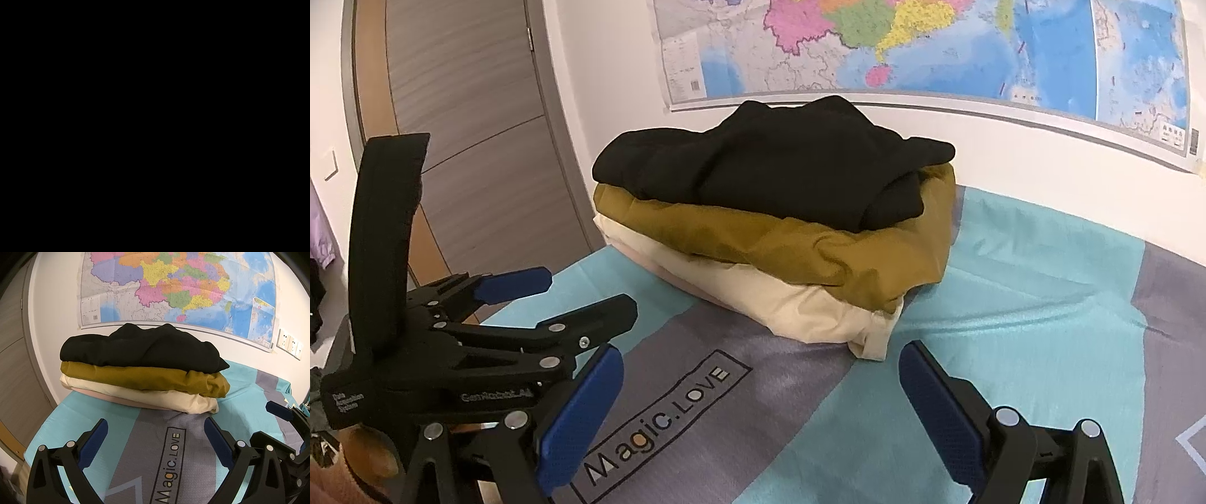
Depth reading at the wall map at pixel (174, 286)?
(1) 326 mm (2) 580 mm
=> 1
Judge whether the point at (133, 335) lies more than 190 mm away from the camera.
(1) Yes (2) No
=> 1
Calculate the distance from the point at (141, 408) to the wall map at pixel (174, 286).
(1) 428 mm (2) 908 mm
=> 1
What's farther from the viewpoint: the bed sheet at pixel (248, 383) or the point at (62, 342)?
(1) the bed sheet at pixel (248, 383) (2) the point at (62, 342)
=> 2
Along the viewing direction, how far away is the point at (111, 408)?
(1) 550 mm (2) 793 mm (3) 382 mm (4) 265 mm
=> 4
What's nearer the camera in this picture, the point at (177, 319) or the point at (117, 463)?
(1) the point at (177, 319) (2) the point at (117, 463)
=> 2
More than 100 mm between the camera and the point at (235, 413)?
(1) Yes (2) No
=> 1
